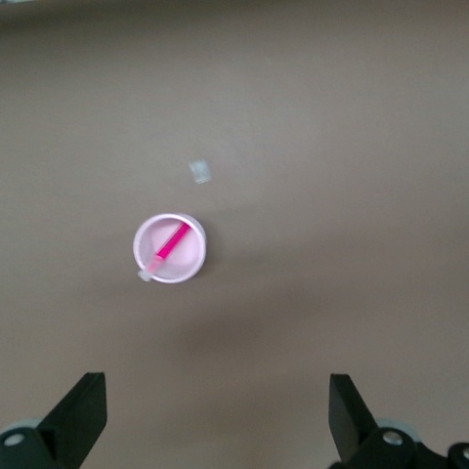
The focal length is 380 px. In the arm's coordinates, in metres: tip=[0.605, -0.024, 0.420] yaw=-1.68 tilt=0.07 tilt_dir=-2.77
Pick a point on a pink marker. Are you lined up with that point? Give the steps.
Pink marker: pixel (169, 244)
Going straight down, the gripper lands at: (227, 237)
Gap right in the picture: about -0.083 m
Gap up in the picture: about -0.003 m
Picture right, in the arm's axes = (cos(yaw), sin(yaw)) = (cos(-1.68), sin(-1.68)) = (-0.109, -0.994)
Picture up, in the arm's axes = (-sin(yaw), cos(yaw)) = (0.994, -0.109)
Move = gap right * picture right + gap up * picture up = -0.083 * (-0.109, -0.994) + (-0.003) * (0.994, -0.109) = (0.006, 0.083) m
Goal = tip + move = (0.605, -0.024) + (0.006, 0.083) = (0.611, 0.059) m
Length of the move = sqrt(0.006^2 + 0.083^2) = 0.083 m
Lined up (within 0.02 m)? 0.083 >= 0.02, so no
